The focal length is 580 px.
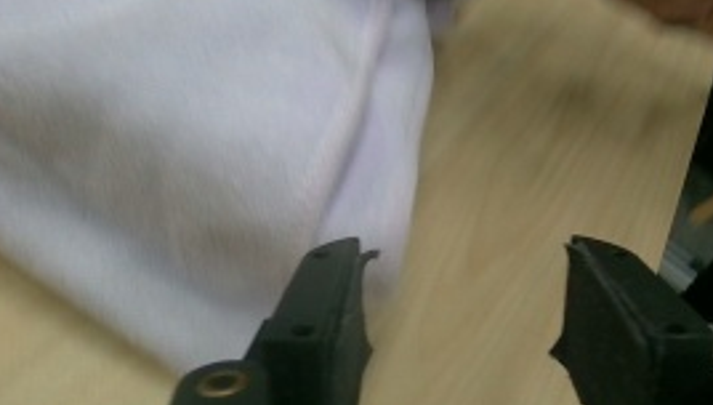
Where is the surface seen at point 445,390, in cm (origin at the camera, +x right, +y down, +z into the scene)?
(2.9, 6.0, 17.9)

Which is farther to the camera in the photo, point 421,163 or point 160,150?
point 421,163

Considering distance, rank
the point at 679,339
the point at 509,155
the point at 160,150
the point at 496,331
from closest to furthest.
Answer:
the point at 679,339
the point at 160,150
the point at 496,331
the point at 509,155

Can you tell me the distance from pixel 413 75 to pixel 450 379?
0.11m

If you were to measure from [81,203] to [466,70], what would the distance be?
0.603 ft

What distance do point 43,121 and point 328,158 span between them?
7.6 centimetres

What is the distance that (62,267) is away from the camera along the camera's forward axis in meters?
0.16

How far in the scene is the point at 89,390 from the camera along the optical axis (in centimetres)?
15.0

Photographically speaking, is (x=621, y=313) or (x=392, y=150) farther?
(x=392, y=150)

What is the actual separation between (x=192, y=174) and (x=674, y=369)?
0.13m

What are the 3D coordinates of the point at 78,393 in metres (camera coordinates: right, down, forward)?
(-0.070, 0.048, 0.149)

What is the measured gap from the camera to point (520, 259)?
22.1 cm

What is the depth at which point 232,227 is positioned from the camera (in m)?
0.16

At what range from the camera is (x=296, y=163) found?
0.17 m

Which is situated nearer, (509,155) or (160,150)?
(160,150)

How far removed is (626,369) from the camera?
0.07 meters

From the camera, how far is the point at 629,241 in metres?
0.25

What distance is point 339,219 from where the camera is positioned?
17.9cm

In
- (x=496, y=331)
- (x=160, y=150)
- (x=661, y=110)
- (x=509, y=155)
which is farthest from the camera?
(x=661, y=110)

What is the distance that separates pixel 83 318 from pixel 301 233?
0.204 feet

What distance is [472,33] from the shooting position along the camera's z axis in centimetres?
30.1

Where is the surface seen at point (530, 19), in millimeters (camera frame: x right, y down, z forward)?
(100, -104, 329)

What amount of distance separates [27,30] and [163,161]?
0.160 feet
